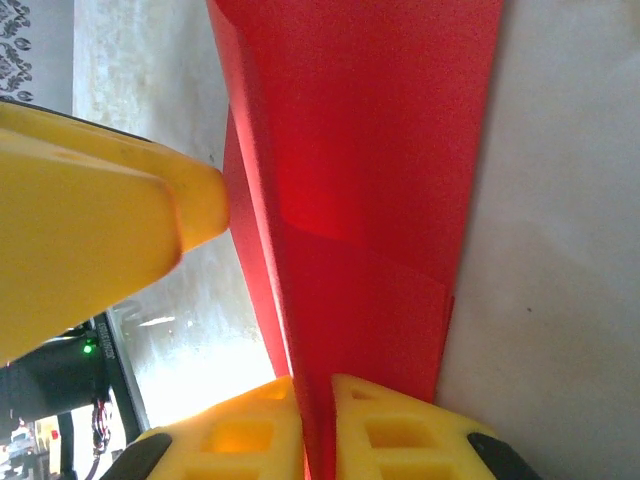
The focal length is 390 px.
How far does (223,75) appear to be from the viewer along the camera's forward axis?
0.482ft

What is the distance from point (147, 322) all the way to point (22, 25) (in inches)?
16.00

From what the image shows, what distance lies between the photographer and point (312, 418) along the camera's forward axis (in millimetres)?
81

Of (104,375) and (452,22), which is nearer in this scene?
(452,22)

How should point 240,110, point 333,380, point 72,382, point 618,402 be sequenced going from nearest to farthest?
point 618,402
point 333,380
point 240,110
point 72,382

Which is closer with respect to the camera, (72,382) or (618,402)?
(618,402)

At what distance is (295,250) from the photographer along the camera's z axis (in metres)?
0.109

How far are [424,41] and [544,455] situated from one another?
0.077 meters

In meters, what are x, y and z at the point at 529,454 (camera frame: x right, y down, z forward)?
(0.036, 0.036, 0.066)

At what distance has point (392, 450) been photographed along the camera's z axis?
0.196 ft

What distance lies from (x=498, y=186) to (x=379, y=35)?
0.137 feet

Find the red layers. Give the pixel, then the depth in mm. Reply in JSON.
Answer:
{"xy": [370, 150], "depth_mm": 89}

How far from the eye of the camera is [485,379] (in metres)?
0.072

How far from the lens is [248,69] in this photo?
0.119 metres

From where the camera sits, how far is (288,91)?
0.351 feet

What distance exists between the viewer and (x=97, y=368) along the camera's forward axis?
0.332 m

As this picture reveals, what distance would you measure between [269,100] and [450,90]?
56 mm

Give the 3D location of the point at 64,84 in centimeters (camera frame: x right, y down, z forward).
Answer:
(-31.5, -19.7, 47.9)
